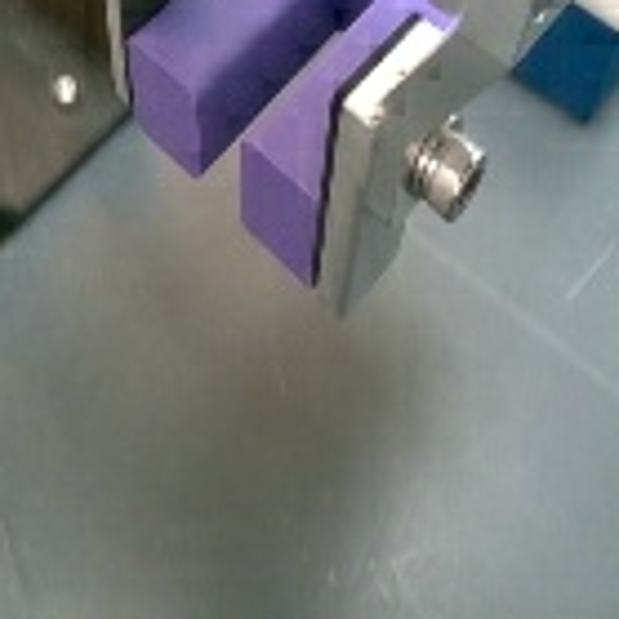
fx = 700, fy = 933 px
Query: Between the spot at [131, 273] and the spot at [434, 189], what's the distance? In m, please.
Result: about 0.178 metres
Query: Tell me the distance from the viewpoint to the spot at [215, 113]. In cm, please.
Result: about 14.4 centimetres
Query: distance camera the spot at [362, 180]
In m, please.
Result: about 0.111 metres
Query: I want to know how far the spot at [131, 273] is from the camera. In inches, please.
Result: about 10.5 inches
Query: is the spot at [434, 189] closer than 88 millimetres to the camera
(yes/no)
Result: no
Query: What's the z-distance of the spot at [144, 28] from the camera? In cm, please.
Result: about 14.5 centimetres
